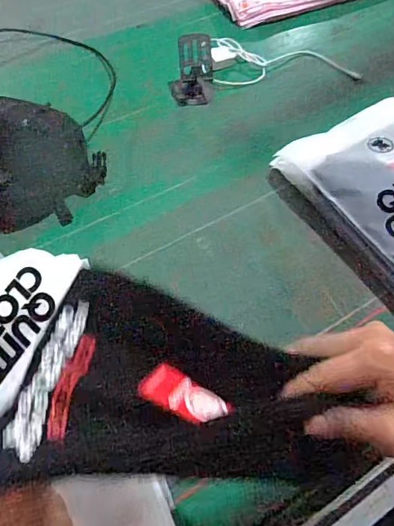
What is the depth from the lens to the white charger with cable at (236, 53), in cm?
89.4
